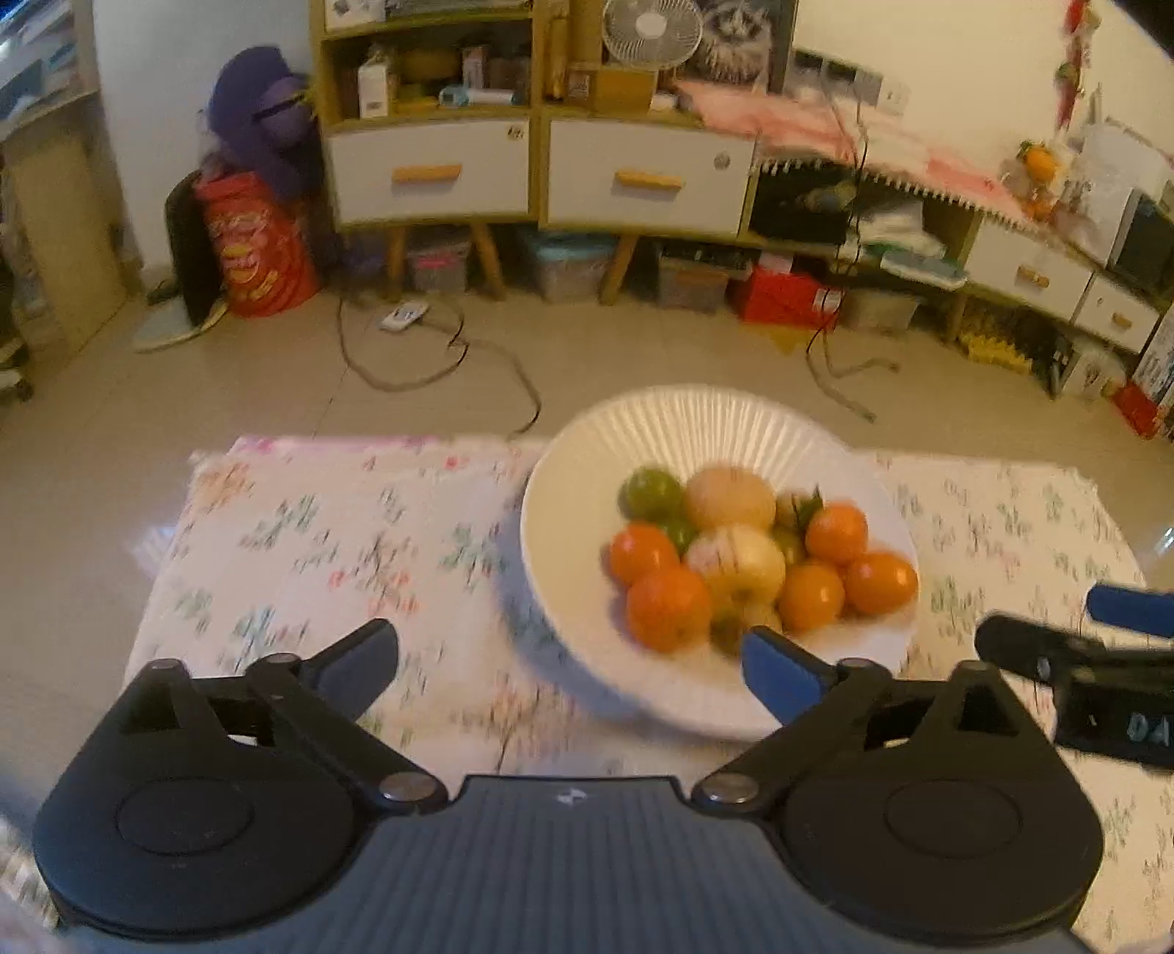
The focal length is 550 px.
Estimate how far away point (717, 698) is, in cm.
21.3
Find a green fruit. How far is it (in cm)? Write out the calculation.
Location: (654, 494)
Opposite edges: (622, 491), (682, 498)
Apparent size = sqrt((682 - 622)^2 + (498 - 491)^2) = 60 px
True size ≈ 3.2 cm
Distance from the camera = focal length * true size / apparent size = 550 * 3.2 / 60 = 29.3 cm
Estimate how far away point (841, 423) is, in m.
0.889
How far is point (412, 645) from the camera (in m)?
0.249
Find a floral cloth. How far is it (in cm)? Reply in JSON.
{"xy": [299, 541], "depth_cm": 28.7}
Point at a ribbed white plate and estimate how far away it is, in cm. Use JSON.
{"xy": [674, 428], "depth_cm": 32.0}
